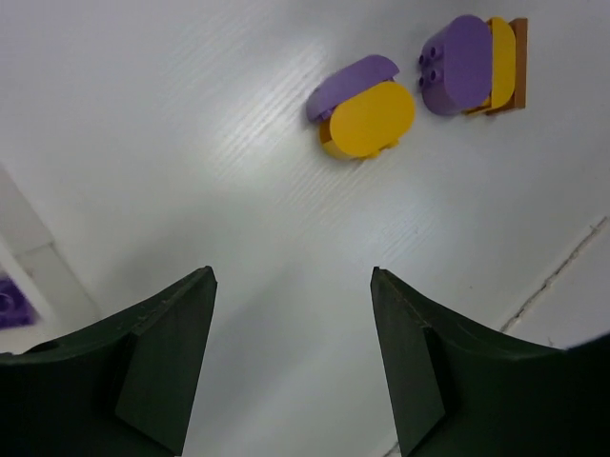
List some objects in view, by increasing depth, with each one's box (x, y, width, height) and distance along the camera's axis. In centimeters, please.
- purple plastic block: [0, 277, 34, 52]; 21.8 cm
- purple plastic block: [306, 54, 93, 68]; 24.4 cm
- yellow plastic block: [319, 82, 96, 78]; 24.8 cm
- purple plastic block: [418, 15, 75, 100]; 25.6 cm
- yellow plastic block: [465, 17, 52, 97]; 26.2 cm
- brown block: [486, 18, 42, 97]; 26.3 cm

